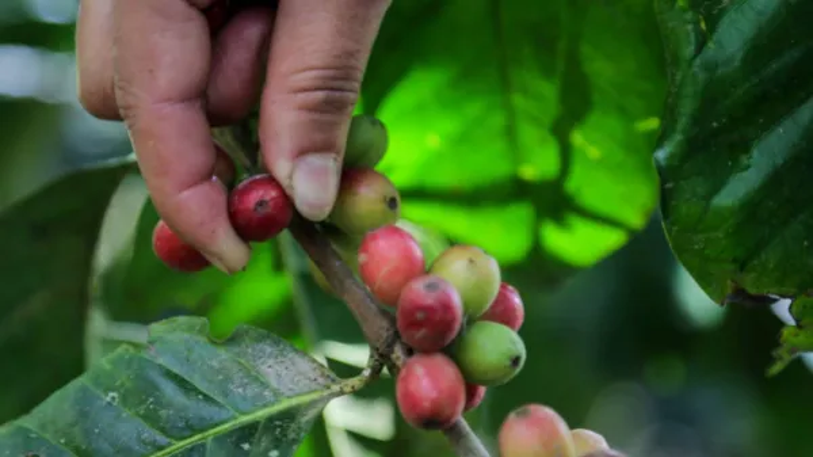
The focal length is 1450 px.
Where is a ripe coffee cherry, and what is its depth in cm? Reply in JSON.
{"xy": [389, 262], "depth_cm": 28.6}
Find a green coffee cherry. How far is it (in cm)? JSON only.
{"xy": [489, 353], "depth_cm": 28.2}
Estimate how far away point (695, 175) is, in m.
0.277
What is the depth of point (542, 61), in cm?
42.1
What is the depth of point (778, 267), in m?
0.279
